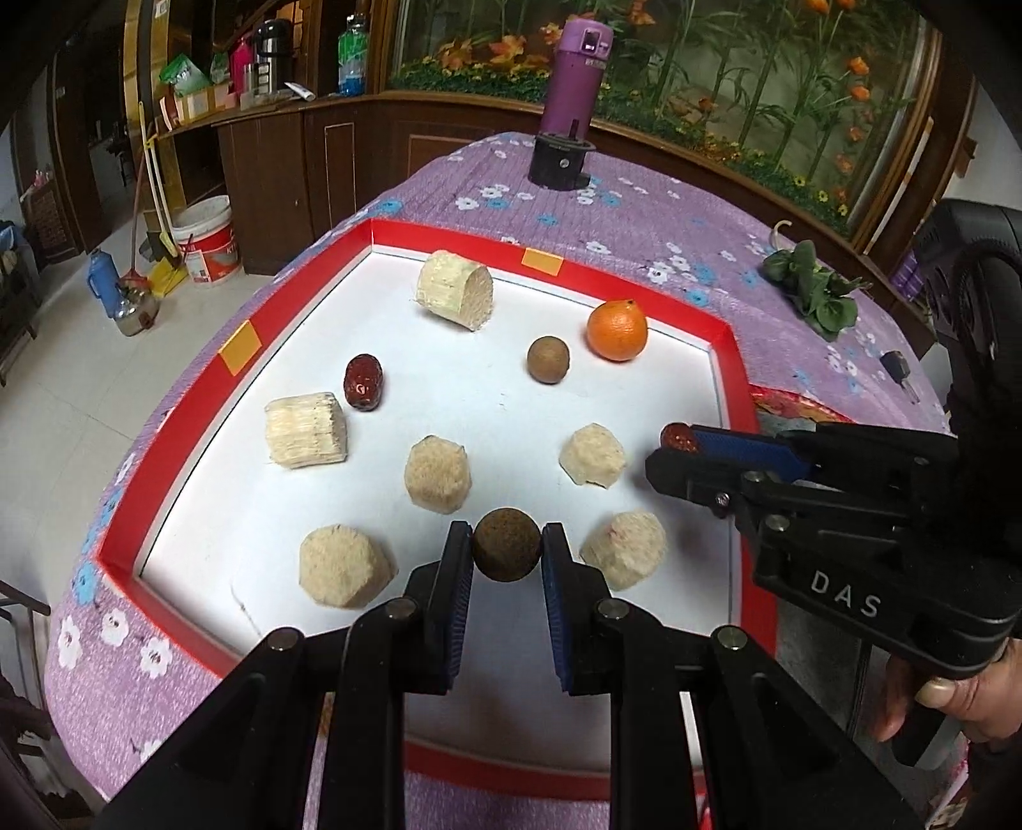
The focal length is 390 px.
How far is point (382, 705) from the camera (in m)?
0.051
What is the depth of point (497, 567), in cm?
11.1
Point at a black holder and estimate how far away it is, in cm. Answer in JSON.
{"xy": [563, 160], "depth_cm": 35.1}
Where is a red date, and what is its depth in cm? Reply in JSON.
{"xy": [363, 382], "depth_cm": 16.0}
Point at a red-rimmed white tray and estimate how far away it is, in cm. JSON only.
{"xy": [735, 358], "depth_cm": 21.1}
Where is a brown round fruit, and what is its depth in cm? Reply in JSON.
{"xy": [548, 359], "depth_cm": 18.2}
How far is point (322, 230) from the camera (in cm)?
120.6
